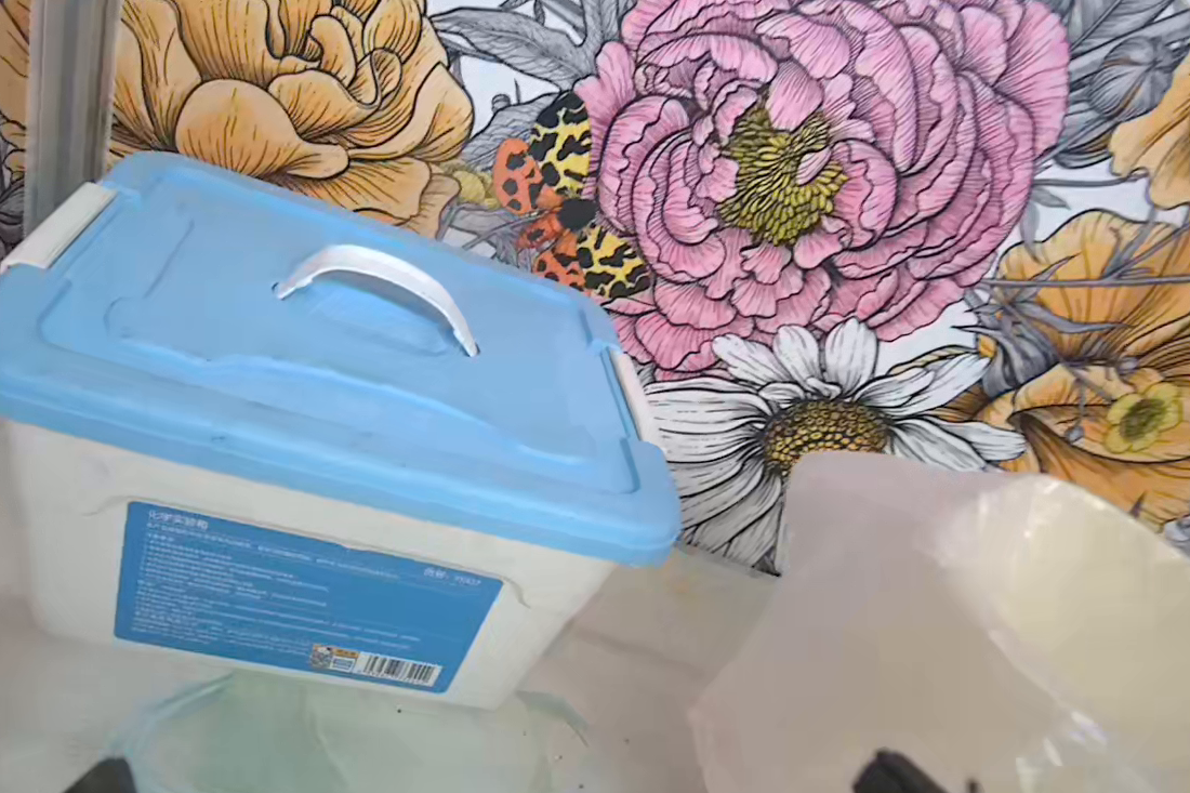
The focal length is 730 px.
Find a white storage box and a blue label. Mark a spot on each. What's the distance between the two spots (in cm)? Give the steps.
White storage box: at (340, 467), depth ≈ 30.2 cm
Blue label: at (232, 589), depth ≈ 35.5 cm
Gap in the image plane ≈ 8.9 cm
Depth gap = 35.5 - 30.2 = 5.3 cm
Distance = sqrt(gap in the image plane^2 + depth gap^2) = sqrt(8.9^2 + 5.3^2) = 10.4 cm
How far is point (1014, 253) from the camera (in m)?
0.548
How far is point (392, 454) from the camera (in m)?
0.314
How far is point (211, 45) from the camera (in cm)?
49.5
